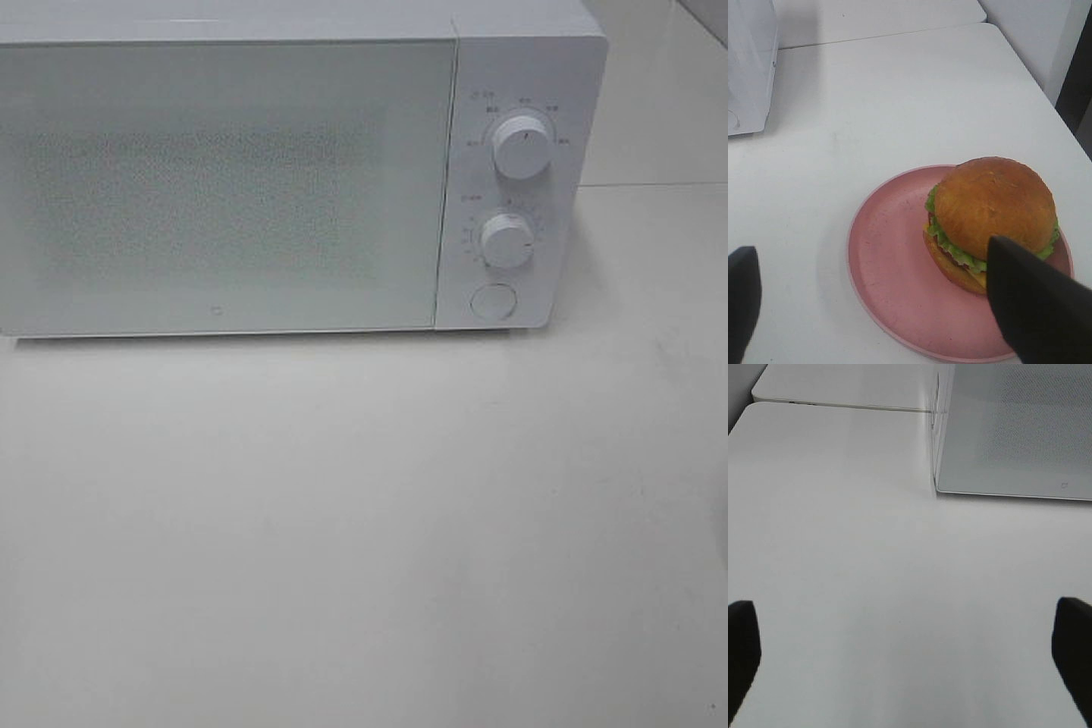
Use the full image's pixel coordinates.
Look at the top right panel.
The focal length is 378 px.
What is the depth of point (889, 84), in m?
0.604
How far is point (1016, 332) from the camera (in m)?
0.099
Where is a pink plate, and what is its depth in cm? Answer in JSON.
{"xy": [891, 273], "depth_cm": 37.8}
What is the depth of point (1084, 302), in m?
0.079
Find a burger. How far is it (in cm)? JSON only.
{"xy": [992, 221], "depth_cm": 31.1}
